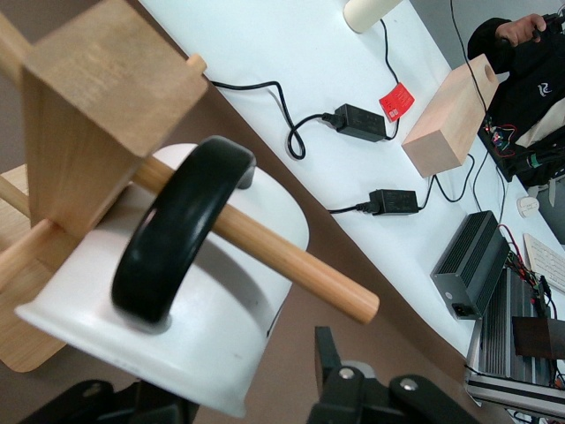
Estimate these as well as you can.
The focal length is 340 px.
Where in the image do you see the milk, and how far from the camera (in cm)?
Not in frame
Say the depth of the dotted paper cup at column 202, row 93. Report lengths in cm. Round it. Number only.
Can't see any dotted paper cup
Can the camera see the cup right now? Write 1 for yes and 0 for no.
1
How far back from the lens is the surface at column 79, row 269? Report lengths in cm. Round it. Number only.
11
